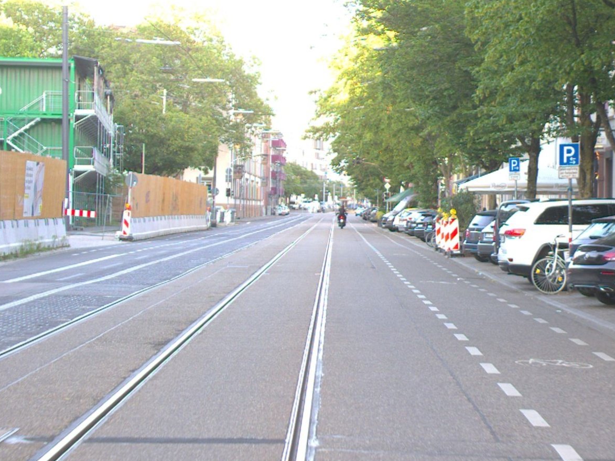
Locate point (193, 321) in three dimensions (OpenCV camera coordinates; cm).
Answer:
(-145, 115, 2280)

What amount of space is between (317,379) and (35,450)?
5.11 meters

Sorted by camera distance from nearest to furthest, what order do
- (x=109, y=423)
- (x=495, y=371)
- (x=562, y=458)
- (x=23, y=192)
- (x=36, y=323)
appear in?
(x=562, y=458) → (x=109, y=423) → (x=495, y=371) → (x=36, y=323) → (x=23, y=192)

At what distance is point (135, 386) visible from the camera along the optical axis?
49.2 feet

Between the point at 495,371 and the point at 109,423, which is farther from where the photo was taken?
the point at 495,371

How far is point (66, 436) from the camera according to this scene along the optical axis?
11826 mm

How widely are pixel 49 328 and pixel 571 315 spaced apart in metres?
8.93

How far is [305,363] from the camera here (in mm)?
17255

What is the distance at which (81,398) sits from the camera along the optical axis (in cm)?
1399

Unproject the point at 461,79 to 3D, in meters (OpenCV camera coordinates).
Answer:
(4.73, -4.62, 55.16)

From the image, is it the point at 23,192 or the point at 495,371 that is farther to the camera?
the point at 23,192

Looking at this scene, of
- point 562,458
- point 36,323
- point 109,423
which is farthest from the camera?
point 36,323

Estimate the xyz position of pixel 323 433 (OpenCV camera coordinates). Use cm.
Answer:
(11, 134, 1195)

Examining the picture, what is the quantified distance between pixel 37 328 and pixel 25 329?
0.46 feet

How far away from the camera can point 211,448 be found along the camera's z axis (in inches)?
448

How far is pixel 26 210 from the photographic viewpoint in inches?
2092

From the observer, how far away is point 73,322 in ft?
73.5

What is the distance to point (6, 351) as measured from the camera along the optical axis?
18285 millimetres

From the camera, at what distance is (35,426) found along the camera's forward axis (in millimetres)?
12250

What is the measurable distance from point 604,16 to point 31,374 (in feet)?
72.0

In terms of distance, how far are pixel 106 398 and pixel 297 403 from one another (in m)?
1.50

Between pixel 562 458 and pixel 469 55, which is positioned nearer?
pixel 562 458

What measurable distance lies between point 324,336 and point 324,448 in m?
8.99
